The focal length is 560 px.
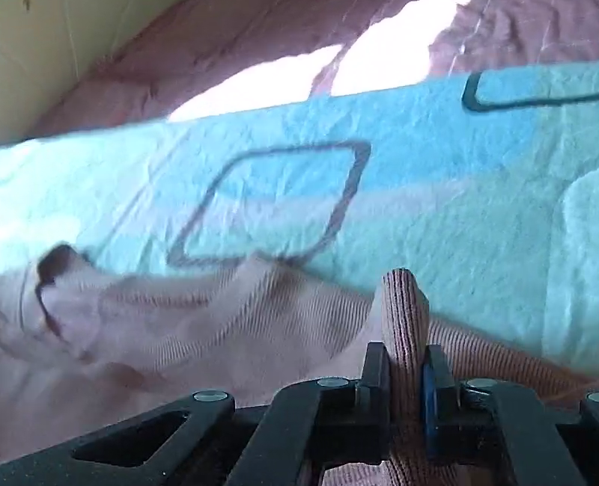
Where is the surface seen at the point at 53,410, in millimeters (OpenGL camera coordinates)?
(-123, -81, -247)

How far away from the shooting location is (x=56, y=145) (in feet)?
1.86

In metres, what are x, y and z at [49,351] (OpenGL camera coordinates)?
(-0.144, -0.061, -0.291)

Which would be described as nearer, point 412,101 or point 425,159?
point 425,159

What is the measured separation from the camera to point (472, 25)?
98.8 cm

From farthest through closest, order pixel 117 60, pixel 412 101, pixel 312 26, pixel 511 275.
1. pixel 117 60
2. pixel 312 26
3. pixel 412 101
4. pixel 511 275

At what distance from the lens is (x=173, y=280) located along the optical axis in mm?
298

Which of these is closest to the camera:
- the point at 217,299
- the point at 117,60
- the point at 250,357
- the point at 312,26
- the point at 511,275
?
the point at 511,275

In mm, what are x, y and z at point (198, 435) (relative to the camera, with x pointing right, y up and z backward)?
(-16, -29, -80)

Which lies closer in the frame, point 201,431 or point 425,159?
point 201,431

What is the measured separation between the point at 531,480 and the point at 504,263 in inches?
6.80

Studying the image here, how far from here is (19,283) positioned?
0.36 m

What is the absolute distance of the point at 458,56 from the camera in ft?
2.91

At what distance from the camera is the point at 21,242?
1.382 feet

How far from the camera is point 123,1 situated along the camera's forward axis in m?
1.74

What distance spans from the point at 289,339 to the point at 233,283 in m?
0.05

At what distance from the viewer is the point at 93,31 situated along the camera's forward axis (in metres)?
1.65

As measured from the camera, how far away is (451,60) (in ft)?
2.89

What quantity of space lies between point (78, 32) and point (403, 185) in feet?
5.35

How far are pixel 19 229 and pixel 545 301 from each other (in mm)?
420

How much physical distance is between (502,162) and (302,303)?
0.13 meters

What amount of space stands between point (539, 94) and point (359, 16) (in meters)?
1.20
